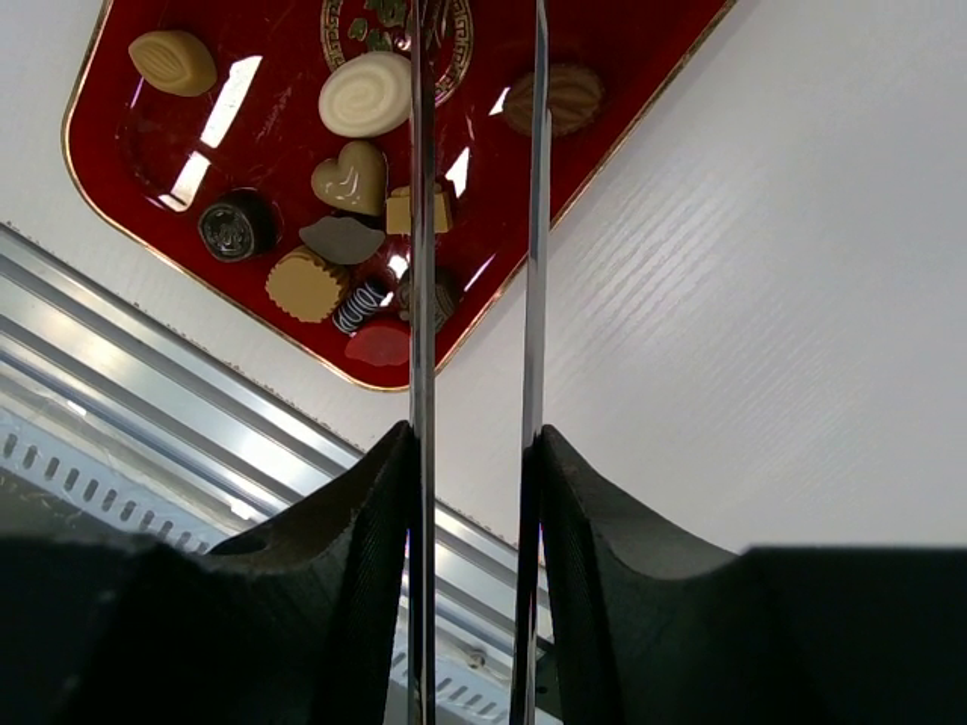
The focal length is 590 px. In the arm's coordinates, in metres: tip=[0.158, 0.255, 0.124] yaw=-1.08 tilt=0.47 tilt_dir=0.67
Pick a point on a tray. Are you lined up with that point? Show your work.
Tray: pixel (132, 136)
Where the gripper would land: (503, 298)
Error right in the image ≈ -0.147 m
Error up in the image ≈ 0.064 m
Image right, in the arm's axes = (cos(yaw), sin(yaw)) = (cos(-1.08), sin(-1.08)) = (0.471, -0.882)
Image up, in the arm's axes = (-sin(yaw), cos(yaw)) = (0.882, 0.471)
Move = error right × image right + error up × image up = -0.147 × (0.471, -0.882) + 0.064 × (0.882, 0.471) = (-0.013, 0.160) m
Target = tip + move = (0.158, 0.255) + (-0.013, 0.160) = (0.145, 0.415) m
Length of the move = √((-0.013)² + 0.160²) = 0.161 m
Lined up (within 0.02 m)? 0.161 ≥ 0.02, so no
